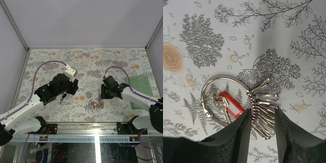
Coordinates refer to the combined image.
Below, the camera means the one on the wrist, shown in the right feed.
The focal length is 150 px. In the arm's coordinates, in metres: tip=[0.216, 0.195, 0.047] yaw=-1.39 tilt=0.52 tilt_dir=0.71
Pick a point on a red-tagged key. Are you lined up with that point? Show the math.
Red-tagged key: at (229, 109)
Where the gripper would land: (272, 95)
Error right in the image: about -0.062 m
Error up in the image: about -0.029 m
Image right, in the arm's axes = (cos(yaw), sin(yaw)) = (cos(-1.39), sin(-1.39)) = (0.180, -0.984)
Image up, in the arm's axes = (-sin(yaw), cos(yaw)) = (0.984, 0.180)
Move = error right * image right + error up * image up = -0.062 * (0.180, -0.984) + (-0.029) * (0.984, 0.180) = (-0.040, 0.056) m
Target = tip + move = (0.216, 0.195) + (-0.040, 0.056) = (0.176, 0.251) m
Length of the move = sqrt((-0.040)^2 + 0.056^2) = 0.069 m
Lined up (within 0.02 m)? 0.069 >= 0.02, so no
